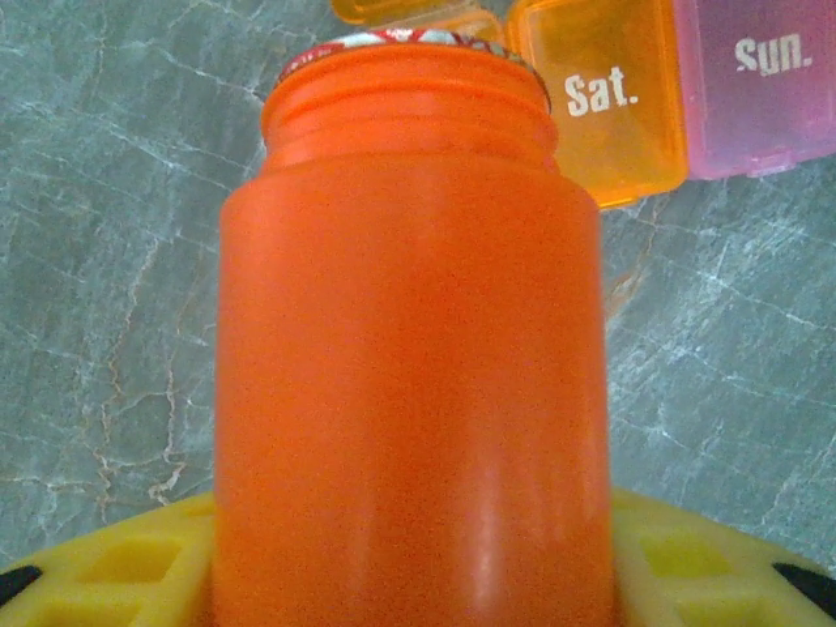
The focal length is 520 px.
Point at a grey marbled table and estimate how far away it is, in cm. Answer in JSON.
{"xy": [106, 196], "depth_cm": 12.2}
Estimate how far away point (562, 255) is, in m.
0.06
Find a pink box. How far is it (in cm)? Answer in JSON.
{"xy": [758, 79], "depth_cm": 9.0}
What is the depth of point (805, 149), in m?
0.09
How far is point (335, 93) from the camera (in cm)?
6.3
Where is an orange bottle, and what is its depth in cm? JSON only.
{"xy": [412, 367], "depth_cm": 5.5}
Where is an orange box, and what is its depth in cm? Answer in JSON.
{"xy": [608, 98], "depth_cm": 9.2}
